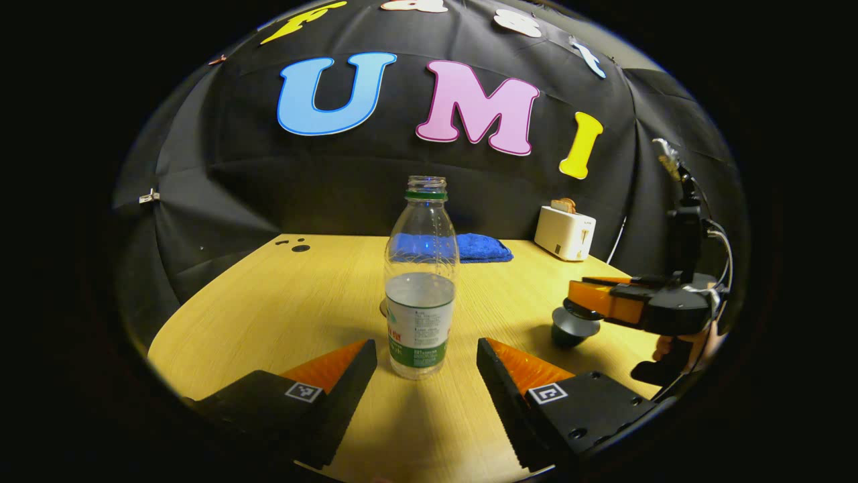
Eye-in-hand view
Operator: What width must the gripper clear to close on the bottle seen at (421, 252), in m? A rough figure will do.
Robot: 0.05 meters
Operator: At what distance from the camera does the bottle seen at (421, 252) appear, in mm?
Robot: 148 millimeters
